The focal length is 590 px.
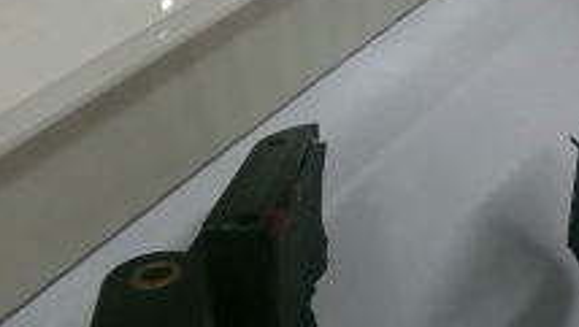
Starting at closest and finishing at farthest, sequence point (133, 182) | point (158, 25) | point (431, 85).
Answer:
point (158, 25) < point (133, 182) < point (431, 85)

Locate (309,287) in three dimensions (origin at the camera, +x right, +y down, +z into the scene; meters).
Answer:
(0.003, 0.018, 0.088)

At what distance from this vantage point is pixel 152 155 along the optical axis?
105 mm

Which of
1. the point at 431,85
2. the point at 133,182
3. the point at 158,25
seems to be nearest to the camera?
the point at 158,25

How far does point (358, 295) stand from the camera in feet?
0.347

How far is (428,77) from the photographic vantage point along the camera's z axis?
130mm

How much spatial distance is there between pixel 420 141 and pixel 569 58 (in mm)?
45

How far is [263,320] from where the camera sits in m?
0.071

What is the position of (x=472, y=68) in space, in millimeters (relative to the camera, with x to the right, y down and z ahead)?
(42, -22, 130)

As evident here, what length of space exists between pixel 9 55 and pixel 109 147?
2.19 inches

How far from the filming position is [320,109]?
0.417ft

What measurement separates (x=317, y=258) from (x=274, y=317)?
2.7 centimetres

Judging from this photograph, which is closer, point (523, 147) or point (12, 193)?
point (12, 193)

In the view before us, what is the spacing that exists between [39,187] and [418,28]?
8.8 centimetres

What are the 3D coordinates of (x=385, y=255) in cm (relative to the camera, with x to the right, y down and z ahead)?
(1.8, 1.7, 10.9)

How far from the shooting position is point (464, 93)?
0.127 meters

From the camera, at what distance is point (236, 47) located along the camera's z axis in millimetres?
99

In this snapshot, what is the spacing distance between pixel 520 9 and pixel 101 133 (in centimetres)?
10.3

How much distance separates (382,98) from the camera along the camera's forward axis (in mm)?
128

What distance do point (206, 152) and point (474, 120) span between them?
5.6cm

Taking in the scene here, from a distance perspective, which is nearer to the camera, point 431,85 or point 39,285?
point 39,285

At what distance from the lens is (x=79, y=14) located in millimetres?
142

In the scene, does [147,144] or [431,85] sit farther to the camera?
[431,85]
